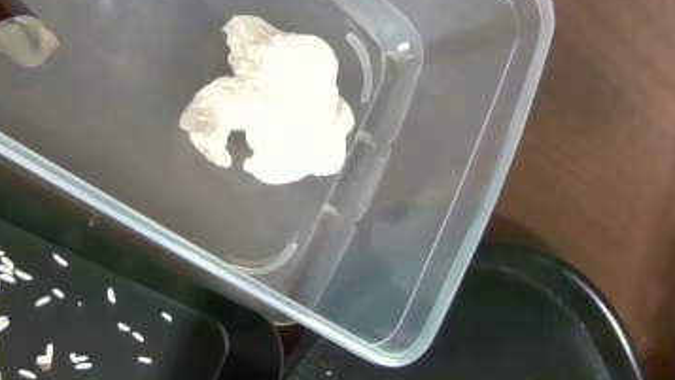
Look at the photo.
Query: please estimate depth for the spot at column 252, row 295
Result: The camera is 195mm from the spot at column 252, row 295.
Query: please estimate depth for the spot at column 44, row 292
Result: The camera is 255mm from the spot at column 44, row 292.
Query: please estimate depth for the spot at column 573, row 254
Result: The camera is 453mm from the spot at column 573, row 254.
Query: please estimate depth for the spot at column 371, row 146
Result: The camera is 348mm from the spot at column 371, row 146.
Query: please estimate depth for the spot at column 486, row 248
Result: The camera is 382mm from the spot at column 486, row 248.
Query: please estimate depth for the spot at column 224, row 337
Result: The camera is 298mm from the spot at column 224, row 337.
